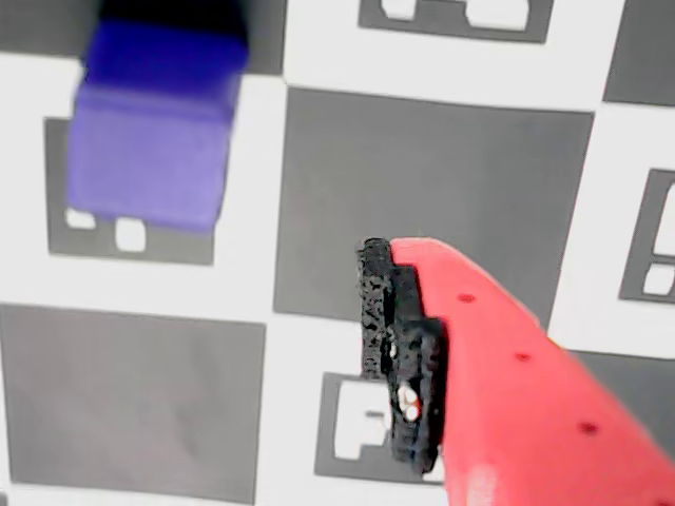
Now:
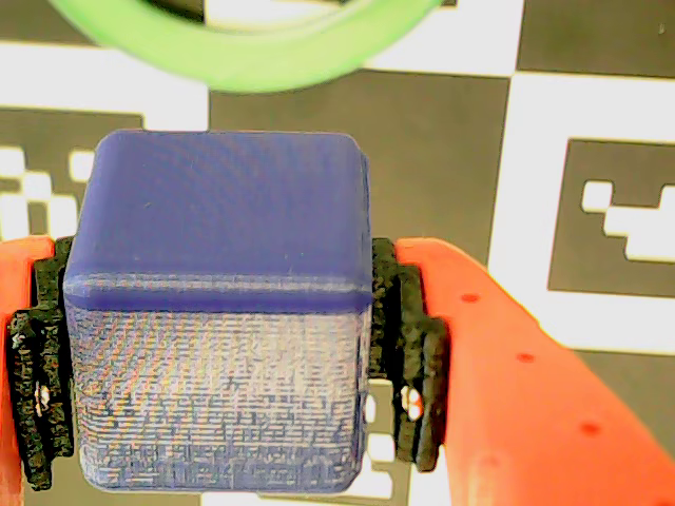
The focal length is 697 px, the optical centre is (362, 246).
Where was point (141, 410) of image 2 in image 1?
out of view
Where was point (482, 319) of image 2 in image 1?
moved
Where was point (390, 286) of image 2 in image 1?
moved
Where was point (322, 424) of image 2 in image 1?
out of view
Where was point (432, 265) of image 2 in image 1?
moved
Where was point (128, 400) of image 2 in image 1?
out of view
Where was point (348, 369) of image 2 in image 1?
out of view
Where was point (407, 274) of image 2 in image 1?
moved
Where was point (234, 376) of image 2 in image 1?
out of view
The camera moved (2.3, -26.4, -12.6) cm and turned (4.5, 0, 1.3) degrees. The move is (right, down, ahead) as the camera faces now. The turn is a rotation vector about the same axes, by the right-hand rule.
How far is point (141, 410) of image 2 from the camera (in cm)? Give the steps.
In image 1: out of view, so can't triangulate
Estimated depth: about 10.7 cm
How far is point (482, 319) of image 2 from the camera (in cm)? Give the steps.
In image 1: it moved, so can't triangulate
Estimated depth: about 10.6 cm
